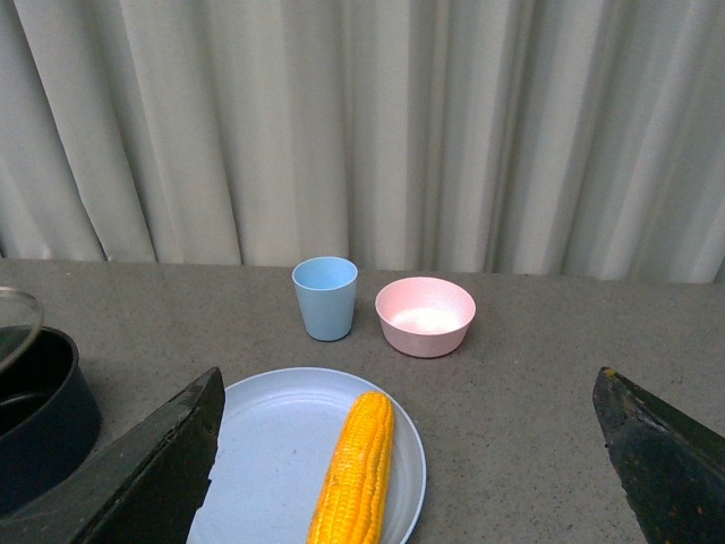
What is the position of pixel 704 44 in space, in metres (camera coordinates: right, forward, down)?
(0.403, 0.529, -0.275)

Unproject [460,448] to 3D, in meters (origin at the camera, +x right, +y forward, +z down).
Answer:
(0.090, 0.416, 0.158)

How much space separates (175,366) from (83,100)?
0.38m

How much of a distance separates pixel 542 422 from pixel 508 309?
201 mm

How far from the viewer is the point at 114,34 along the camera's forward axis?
22.80 inches

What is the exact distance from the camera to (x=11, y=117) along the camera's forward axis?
0.62 meters

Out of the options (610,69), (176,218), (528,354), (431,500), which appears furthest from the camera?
(176,218)

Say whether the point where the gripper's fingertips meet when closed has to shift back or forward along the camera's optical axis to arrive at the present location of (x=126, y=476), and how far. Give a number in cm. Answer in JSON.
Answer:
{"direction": "back", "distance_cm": 3.3}

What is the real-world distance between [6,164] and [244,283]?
1.280 ft

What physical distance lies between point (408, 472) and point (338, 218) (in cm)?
40.2

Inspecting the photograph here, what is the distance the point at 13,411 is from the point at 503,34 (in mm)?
680

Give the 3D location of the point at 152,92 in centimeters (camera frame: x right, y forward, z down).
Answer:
(-27.4, 58.2, -24.1)

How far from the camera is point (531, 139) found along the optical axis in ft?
2.05

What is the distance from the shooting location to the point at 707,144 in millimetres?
596

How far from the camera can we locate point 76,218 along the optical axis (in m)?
0.71

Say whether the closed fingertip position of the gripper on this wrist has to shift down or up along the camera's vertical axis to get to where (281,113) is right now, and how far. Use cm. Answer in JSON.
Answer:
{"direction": "up", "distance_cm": 24.0}

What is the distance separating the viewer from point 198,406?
0.09m

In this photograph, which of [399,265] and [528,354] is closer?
[528,354]

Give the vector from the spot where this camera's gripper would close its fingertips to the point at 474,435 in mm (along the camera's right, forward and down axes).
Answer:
(98, 327, 128)

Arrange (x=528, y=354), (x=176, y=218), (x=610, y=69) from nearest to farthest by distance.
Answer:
(x=528, y=354) → (x=610, y=69) → (x=176, y=218)

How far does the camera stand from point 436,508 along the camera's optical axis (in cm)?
36.6

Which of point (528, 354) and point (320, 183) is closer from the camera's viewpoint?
point (528, 354)

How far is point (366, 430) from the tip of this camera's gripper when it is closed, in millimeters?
292

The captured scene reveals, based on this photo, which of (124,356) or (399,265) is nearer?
(124,356)

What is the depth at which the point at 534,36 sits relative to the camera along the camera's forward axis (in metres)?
0.57

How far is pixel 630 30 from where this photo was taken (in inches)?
21.70

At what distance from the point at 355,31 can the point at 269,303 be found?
37.5 cm
